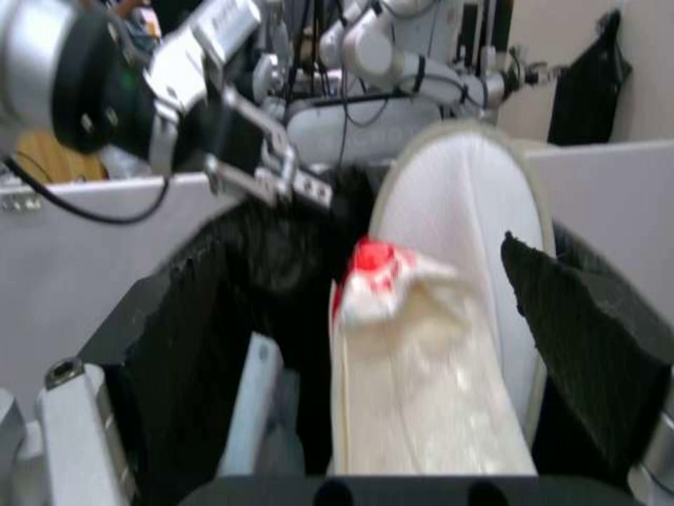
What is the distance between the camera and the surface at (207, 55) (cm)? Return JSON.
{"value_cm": 23}
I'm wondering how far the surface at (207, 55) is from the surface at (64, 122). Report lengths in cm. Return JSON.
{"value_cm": 9}
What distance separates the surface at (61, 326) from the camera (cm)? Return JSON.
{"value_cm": 48}
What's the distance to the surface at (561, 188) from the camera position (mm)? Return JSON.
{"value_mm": 628}
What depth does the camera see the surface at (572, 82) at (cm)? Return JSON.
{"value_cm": 133}
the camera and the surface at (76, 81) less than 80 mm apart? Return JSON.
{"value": false}
